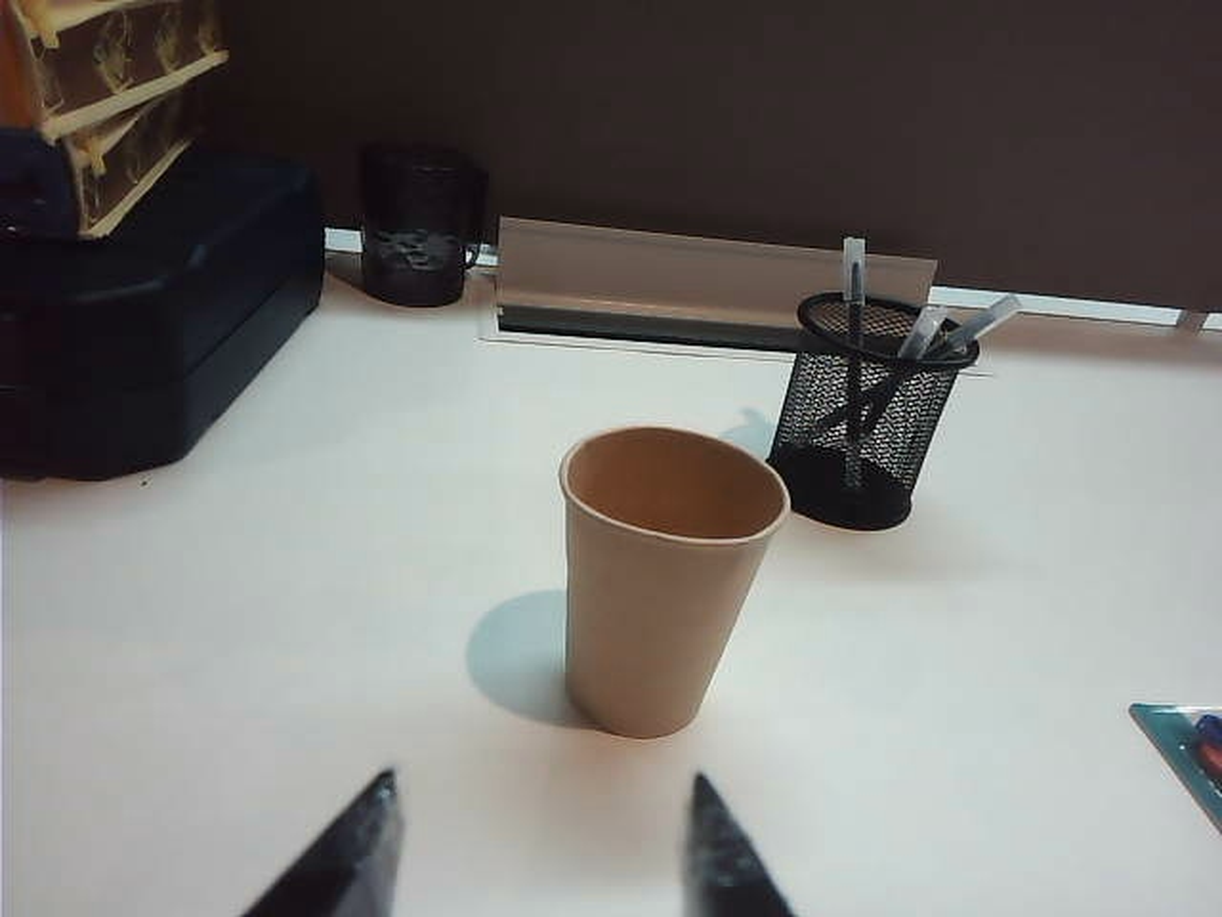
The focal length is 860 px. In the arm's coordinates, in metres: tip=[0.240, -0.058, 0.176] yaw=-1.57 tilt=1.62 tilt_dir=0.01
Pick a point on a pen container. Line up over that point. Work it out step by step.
Pen container: at (869, 411)
Going straight down, the gripper lands: below the image
Error right in the image ~ 0.131 m
Error up in the image ~ 0.324 m
Image right, in the arm's axes = (cos(yaw), sin(yaw)) = (cos(-1.57), sin(-1.57)) = (0.001, -1.000)
Image up, in the arm's axes = (-sin(yaw), cos(yaw)) = (1.000, 0.001)
Move = error right * image right + error up * image up = 0.131 * (0.001, -1.000) + 0.324 * (1.000, 0.001) = (0.324, -0.131) m
Goal = tip + move = (0.240, -0.058) + (0.324, -0.131) = (0.564, -0.189) m
Distance to move = sqrt(0.324**2 + (-0.131)**2) = 0.349 m
Already lined up (within 0.02 m)? 0.349 >= 0.02, so no
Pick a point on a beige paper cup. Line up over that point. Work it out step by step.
Beige paper cup: at (669, 574)
Going straight down, the gripper lands: below the image
Error right in the image ~ 0.027 m
Error up in the image ~ 0.153 m
Image right, in the arm's axes = (cos(yaw), sin(yaw)) = (cos(-1.57), sin(-1.57)) = (0.001, -1.000)
Image up, in the arm's axes = (-sin(yaw), cos(yaw)) = (1.000, 0.001)
Move = error right * image right + error up * image up = 0.027 * (0.001, -1.000) + 0.153 * (1.000, 0.001) = (0.153, -0.027) m
Goal = tip + move = (0.240, -0.058) + (0.153, -0.027) = (0.393, -0.085) m
Distance to move = sqrt(0.153**2 + (-0.027)**2) = 0.155 m
Already lined up (within 0.02 m)? 0.155 >= 0.02, so no
